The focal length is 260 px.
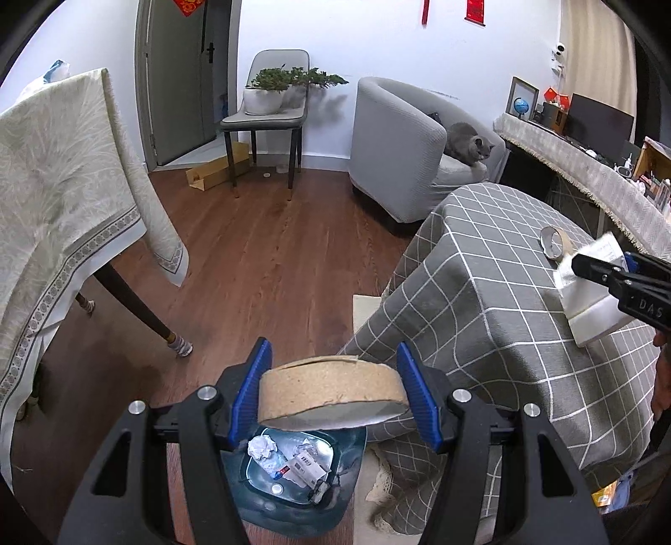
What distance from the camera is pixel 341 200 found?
4.356 ft

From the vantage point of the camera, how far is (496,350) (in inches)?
6.27

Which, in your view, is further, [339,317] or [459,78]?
[459,78]

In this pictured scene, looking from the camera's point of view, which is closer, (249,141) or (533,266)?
(533,266)

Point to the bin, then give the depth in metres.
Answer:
[294, 482], 0.432 metres

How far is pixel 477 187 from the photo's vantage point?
34.9 cm

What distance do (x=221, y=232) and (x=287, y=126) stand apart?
0.568m

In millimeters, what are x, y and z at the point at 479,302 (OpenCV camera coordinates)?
(114, 20, 179)

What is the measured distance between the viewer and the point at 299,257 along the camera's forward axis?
977 mm

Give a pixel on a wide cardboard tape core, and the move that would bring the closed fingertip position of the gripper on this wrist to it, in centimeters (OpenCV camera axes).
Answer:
(334,392), offset (0.0, 0.5, -4.8)

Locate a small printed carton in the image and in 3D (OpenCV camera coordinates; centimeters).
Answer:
[306,466], at (-5.8, 40.3, 43.9)

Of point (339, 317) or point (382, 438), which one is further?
point (339, 317)

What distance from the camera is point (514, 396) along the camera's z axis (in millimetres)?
147

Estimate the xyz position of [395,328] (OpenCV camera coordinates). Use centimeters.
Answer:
(7.3, 6.0, 29.5)

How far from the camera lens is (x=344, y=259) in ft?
3.246

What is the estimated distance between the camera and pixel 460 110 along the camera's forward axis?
43.49 inches

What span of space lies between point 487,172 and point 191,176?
5.701ft

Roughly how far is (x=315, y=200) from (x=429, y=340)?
45.94 inches

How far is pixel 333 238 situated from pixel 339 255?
0.369 feet

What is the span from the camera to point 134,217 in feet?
0.973
